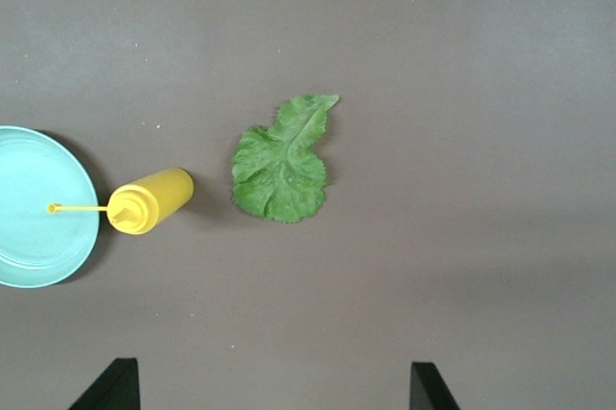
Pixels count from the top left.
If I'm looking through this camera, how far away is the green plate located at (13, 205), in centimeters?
I'd estimate 56.9 cm.

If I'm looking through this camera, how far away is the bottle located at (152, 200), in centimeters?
I'd estimate 42.9 cm.

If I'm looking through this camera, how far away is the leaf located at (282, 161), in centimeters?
I'd estimate 54.4 cm.

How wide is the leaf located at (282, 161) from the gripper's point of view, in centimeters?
Probably around 10.0 cm.

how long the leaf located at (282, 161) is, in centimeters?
Roughly 14.5 cm at its longest.

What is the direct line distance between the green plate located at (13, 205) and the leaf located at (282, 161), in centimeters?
That's roughly 34.0 cm.

